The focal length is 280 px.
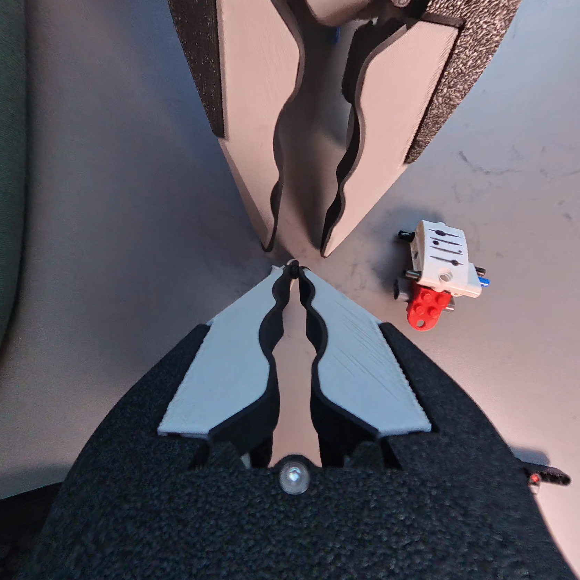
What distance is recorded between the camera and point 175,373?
0.254ft

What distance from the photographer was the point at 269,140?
108 millimetres

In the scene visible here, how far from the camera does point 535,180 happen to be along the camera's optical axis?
164 mm

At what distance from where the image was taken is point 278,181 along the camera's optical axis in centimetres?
12.1

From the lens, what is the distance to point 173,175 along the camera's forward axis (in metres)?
0.165

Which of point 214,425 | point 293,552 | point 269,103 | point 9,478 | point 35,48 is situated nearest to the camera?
point 293,552

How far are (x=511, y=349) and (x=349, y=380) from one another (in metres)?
0.160

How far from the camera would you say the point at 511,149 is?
0.163m

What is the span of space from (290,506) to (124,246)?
16.9cm

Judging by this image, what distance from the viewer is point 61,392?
0.176 m

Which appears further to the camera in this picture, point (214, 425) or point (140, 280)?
point (140, 280)

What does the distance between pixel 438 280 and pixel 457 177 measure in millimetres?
70

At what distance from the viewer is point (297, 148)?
16.4cm

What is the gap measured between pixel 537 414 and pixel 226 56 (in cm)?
25.4

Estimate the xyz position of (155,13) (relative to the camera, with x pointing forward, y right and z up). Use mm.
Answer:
(158, -73, 150)

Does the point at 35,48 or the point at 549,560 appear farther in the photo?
the point at 35,48

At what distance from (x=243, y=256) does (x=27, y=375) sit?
0.153 meters

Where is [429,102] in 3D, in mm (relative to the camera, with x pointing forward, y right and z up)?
(96, 48, 64)

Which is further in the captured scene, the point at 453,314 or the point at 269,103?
the point at 453,314

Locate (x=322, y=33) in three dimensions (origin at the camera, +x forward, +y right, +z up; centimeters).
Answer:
(15.8, 1.9, 14.2)

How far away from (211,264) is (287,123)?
9.2cm

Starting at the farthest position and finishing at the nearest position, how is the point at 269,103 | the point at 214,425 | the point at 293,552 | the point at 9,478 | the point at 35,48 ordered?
the point at 9,478 → the point at 35,48 → the point at 269,103 → the point at 214,425 → the point at 293,552

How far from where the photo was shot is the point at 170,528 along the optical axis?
0.045 m
